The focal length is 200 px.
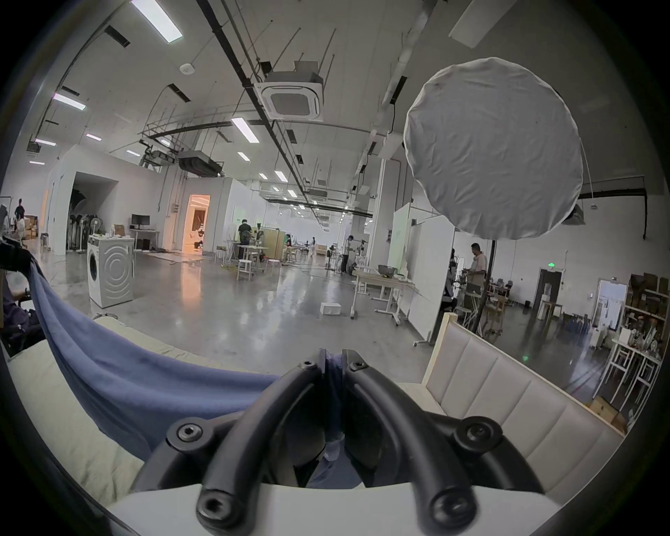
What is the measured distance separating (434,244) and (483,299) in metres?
1.839

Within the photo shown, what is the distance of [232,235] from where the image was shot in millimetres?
6642

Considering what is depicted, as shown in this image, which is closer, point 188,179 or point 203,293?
point 203,293

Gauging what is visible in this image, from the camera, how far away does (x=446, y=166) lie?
708 millimetres

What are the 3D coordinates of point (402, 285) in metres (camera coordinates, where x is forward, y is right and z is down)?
(3.112, 1.090, 0.281)

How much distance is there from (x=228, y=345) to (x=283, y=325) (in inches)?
34.49

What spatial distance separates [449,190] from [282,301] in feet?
10.357

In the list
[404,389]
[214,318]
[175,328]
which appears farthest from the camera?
[214,318]

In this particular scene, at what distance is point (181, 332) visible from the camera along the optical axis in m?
1.614

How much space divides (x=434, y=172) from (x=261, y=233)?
6.547 meters

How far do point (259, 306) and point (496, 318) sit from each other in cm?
493.2

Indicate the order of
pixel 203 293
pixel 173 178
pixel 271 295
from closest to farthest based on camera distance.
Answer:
pixel 203 293 < pixel 271 295 < pixel 173 178

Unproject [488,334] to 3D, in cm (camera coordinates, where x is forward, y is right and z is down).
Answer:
(322.1, 322.7, 138.7)

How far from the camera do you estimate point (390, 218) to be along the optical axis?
18.389 ft

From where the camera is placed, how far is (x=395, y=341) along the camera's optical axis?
2453mm

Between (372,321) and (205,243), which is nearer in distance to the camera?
(372,321)

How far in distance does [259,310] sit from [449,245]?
279.4cm

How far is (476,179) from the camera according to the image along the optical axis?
0.650m

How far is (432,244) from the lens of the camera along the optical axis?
9.041ft

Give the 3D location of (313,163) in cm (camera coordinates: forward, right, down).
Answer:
(723.1, -89.2, -423.2)

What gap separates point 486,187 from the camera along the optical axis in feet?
2.092

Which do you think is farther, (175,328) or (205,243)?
(205,243)

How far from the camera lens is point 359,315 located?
3.357 m
